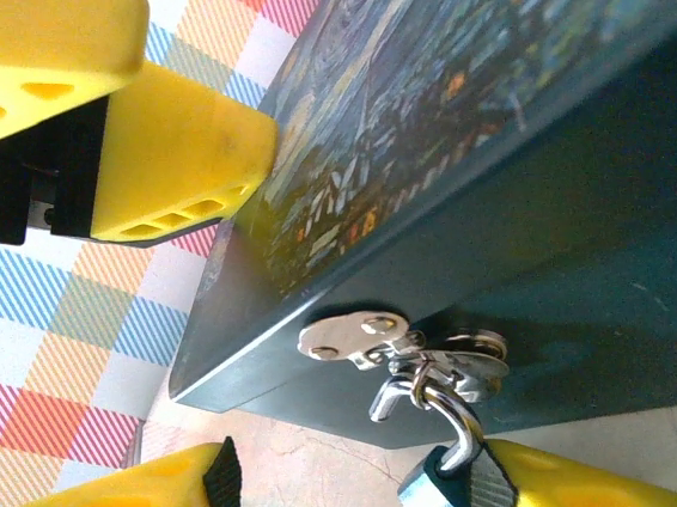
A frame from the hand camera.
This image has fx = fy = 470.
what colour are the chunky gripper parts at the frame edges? They're yellow.
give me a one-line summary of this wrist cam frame A gripper is holding a padlock with its shackle through the metal latch of a dark box, with a checked cloth alongside.
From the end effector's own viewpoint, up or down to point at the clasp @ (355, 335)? up
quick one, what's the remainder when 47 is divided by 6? The remainder is 5.
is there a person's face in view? No, none visible.
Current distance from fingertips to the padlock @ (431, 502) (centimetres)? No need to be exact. about 2 cm
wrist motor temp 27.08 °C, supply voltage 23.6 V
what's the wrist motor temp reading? 27.08 °C
